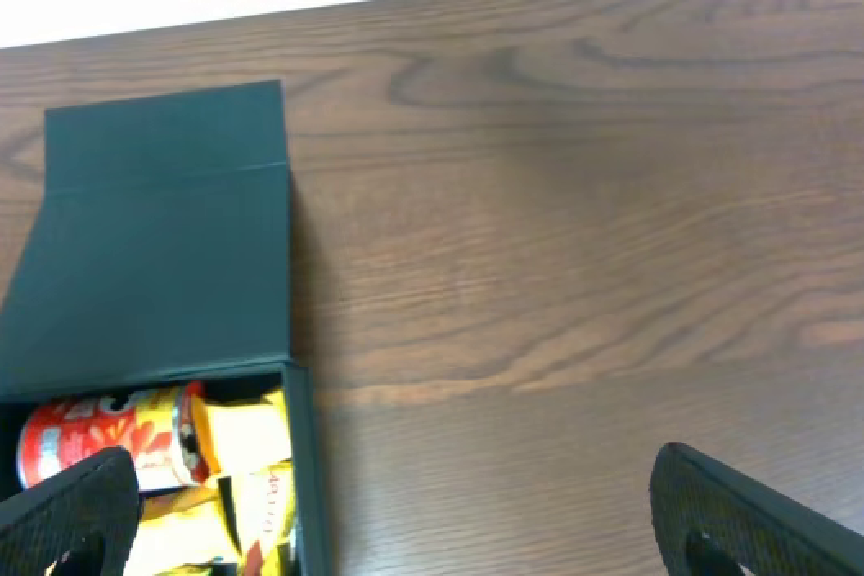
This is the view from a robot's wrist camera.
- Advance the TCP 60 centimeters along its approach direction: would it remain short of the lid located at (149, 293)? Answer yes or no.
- no
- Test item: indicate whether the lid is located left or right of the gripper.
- Aligning the TCP with the lid requires a shift to the left.
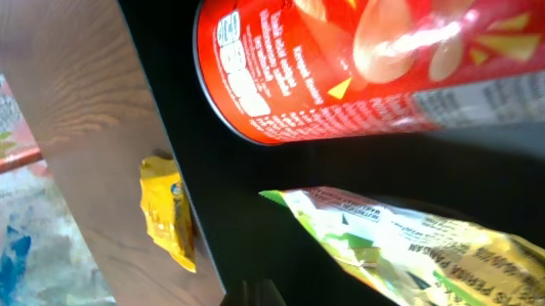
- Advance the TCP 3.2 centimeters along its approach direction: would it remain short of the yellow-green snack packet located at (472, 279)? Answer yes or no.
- no
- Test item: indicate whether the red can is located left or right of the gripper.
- Aligning the TCP with the red can requires a shift to the right.
